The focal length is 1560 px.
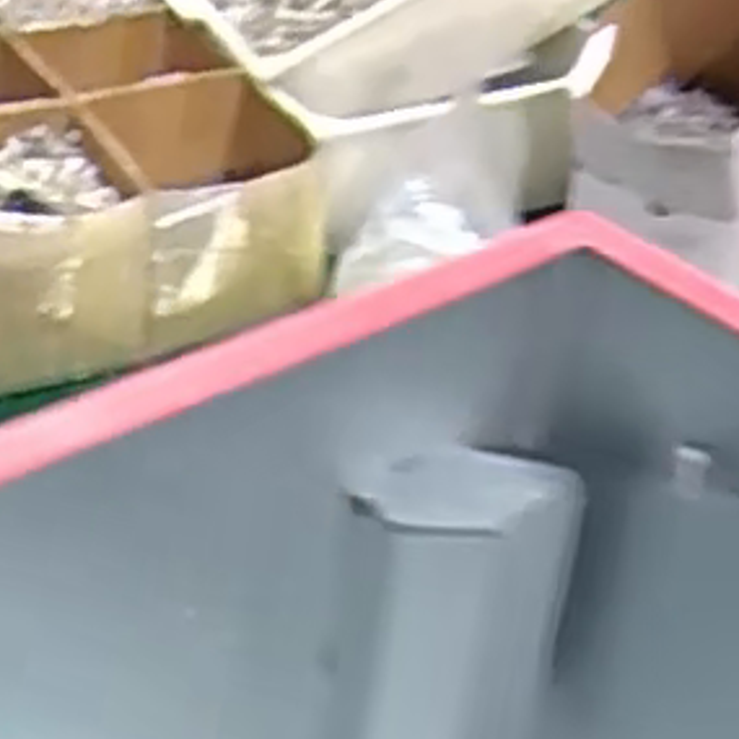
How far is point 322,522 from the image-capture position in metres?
0.528

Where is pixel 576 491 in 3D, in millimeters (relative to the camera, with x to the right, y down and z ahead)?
(70, 41, 537)

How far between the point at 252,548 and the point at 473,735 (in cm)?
11.7

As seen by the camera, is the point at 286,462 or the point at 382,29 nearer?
the point at 286,462

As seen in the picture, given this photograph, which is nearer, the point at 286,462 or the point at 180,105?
the point at 286,462

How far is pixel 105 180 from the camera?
91.6 cm

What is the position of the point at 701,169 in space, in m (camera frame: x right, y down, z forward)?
(0.202, -0.121, 0.945)

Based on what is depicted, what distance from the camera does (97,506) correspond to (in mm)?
544

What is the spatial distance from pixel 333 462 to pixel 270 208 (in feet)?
1.324

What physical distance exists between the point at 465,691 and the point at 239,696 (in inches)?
3.17

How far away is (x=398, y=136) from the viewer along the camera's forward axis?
39.75 inches

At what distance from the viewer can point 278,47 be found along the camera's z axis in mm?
1080

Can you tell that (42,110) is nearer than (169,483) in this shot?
No

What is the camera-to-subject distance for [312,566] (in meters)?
0.538

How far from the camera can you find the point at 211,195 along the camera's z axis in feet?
2.924

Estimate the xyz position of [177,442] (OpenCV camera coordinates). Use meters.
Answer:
(-0.064, 0.024, 0.524)

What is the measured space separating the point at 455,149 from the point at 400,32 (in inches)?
3.86

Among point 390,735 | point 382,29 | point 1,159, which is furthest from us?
point 382,29

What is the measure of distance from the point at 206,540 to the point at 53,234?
354 mm

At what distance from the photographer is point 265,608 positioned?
21.70 inches

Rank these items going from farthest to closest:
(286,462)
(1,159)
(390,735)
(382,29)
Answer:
1. (382,29)
2. (1,159)
3. (390,735)
4. (286,462)

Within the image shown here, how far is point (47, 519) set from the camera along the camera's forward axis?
1.800 feet

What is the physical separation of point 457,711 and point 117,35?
62.7 cm
